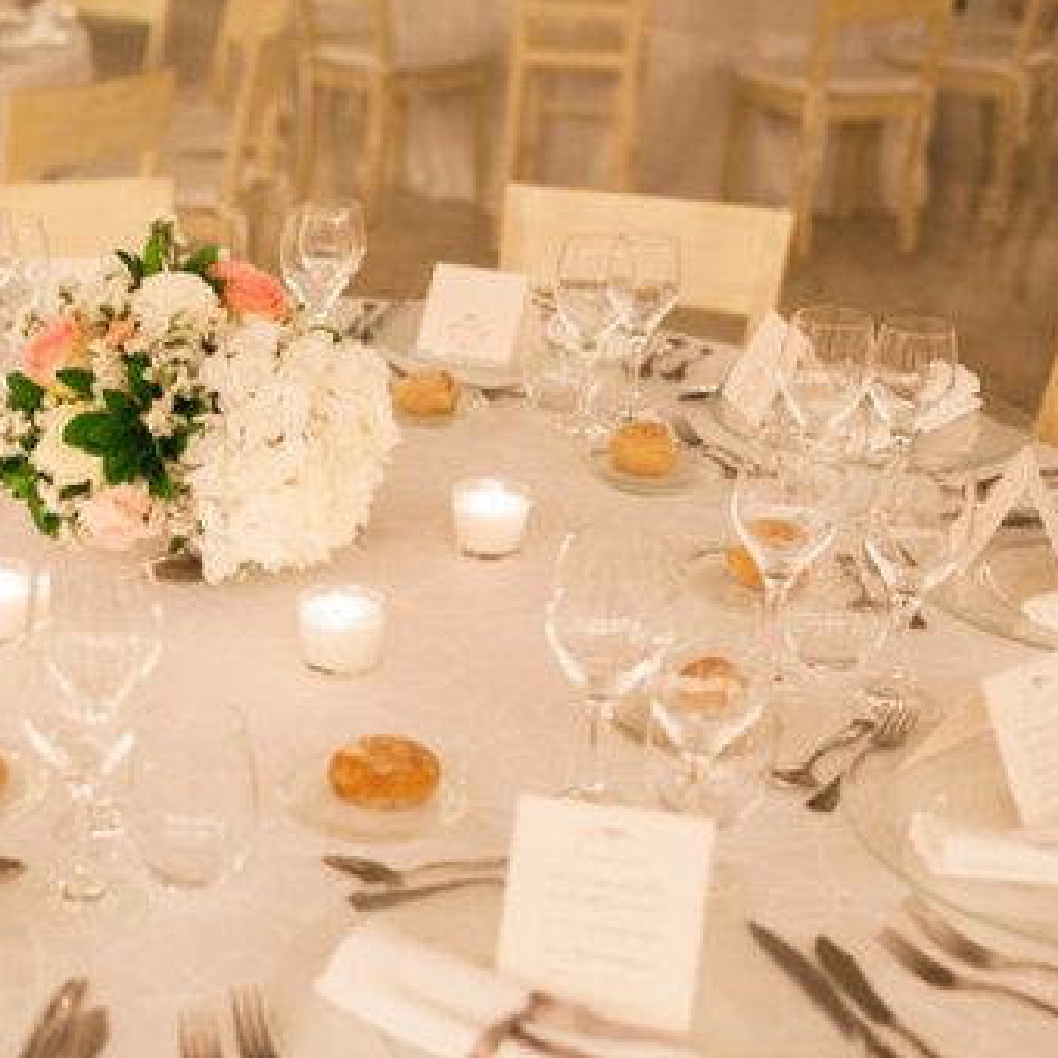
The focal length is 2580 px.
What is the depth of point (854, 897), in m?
1.494
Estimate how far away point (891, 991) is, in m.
1.410
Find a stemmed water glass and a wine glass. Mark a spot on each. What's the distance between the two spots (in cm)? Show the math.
Stemmed water glass: at (88, 689), depth ≈ 150.5 cm
Wine glass: at (608, 627), depth ≈ 155.3 cm
Difference across the image ≈ 31.3 cm
Depth difference = 155.3 - 150.5 = 4.8 cm
Straight-line distance = √(difference across the image² + depth difference²) = √(31.3² + 4.8²) = 31.7 cm
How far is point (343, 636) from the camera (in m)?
1.730
